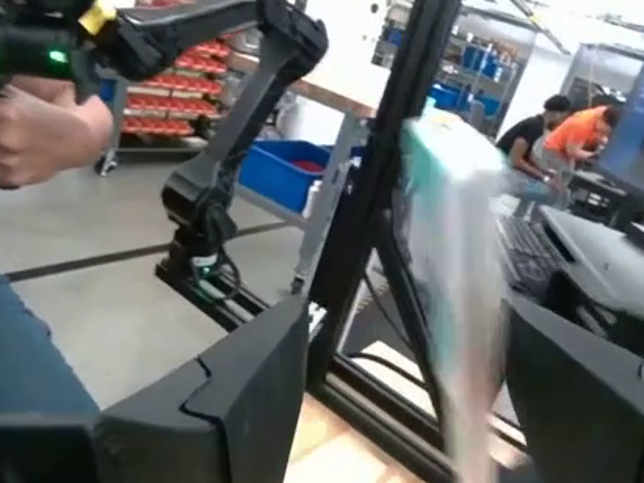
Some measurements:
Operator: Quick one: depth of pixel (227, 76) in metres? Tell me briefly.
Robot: I'd estimate 3.659 meters.
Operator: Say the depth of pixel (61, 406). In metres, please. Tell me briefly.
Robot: I'd say 0.619 meters.
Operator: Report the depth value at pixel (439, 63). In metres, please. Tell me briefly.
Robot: Roughly 0.458 meters from the viewpoint.
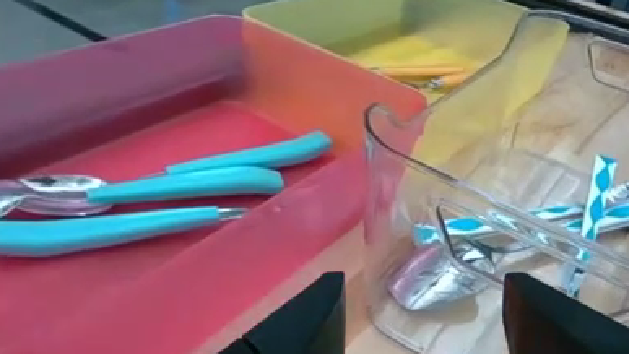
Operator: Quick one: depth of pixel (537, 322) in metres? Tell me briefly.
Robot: I'd estimate 0.083 meters.
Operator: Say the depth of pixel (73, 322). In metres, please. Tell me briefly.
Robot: I'd say 0.172 meters.
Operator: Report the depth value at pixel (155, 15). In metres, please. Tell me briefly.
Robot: Roughly 2.635 meters from the viewpoint.
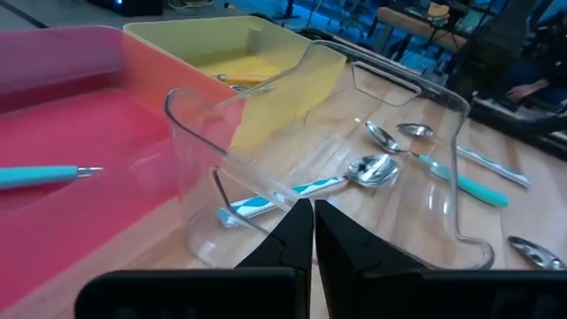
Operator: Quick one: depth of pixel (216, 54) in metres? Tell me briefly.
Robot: I'd estimate 0.441 meters.
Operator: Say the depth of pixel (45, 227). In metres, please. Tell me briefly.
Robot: I'd say 0.138 meters.
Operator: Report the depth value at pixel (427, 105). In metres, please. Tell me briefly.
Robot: Roughly 0.557 meters from the viewpoint.
